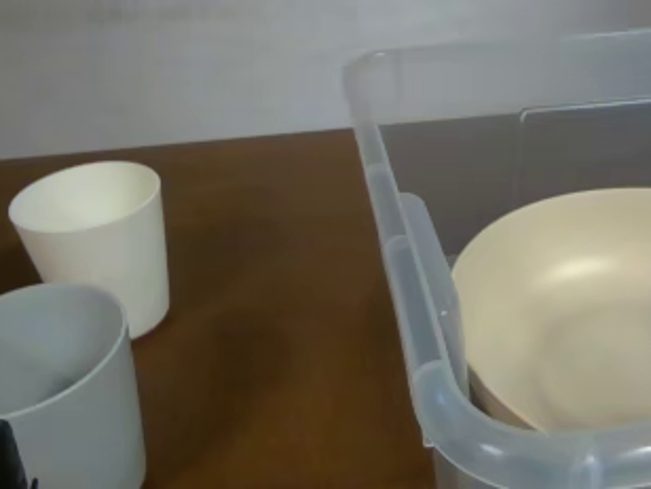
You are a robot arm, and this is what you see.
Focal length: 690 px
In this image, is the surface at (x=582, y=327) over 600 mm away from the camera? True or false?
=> False
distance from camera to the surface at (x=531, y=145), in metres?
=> 0.380 m
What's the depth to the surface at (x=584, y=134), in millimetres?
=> 378 mm
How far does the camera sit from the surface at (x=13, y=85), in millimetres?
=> 590 mm
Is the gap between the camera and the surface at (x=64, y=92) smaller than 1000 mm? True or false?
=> True
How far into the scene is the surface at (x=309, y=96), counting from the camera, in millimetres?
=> 601 mm
